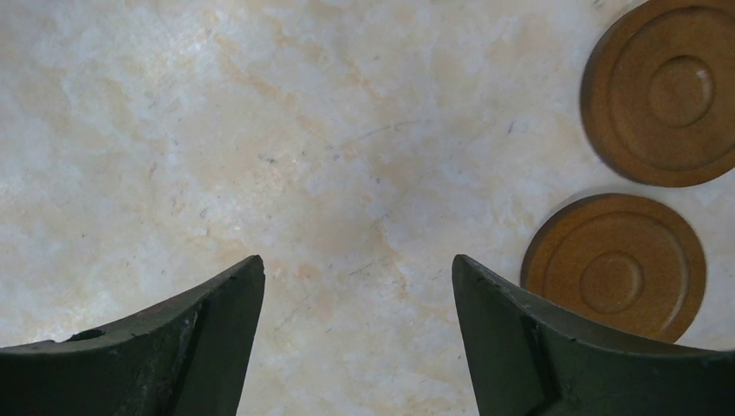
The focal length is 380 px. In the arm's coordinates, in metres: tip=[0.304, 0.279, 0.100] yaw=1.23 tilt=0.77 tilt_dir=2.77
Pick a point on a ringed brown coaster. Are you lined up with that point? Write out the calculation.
Ringed brown coaster: at (614, 262)
Going straight down, the gripper lands at: (355, 230)
Gap right in the picture: about 0.158 m
Gap up in the picture: about -0.018 m
Picture right, in the arm's axes = (cos(yaw), sin(yaw)) = (cos(1.23), sin(1.23)) = (0.334, 0.942)
Picture up, in the arm's axes = (-sin(yaw), cos(yaw)) = (-0.942, 0.334)
Move = gap right * picture right + gap up * picture up = 0.158 * (0.334, 0.942) + (-0.018) * (-0.942, 0.334) = (0.070, 0.143) m
New position = tip + move = (0.304, 0.279) + (0.070, 0.143) = (0.374, 0.422) m
Length of the move = sqrt(0.070^2 + 0.143^2) = 0.159 m
Lined up (within 0.02 m)? 0.159 >= 0.02, so no
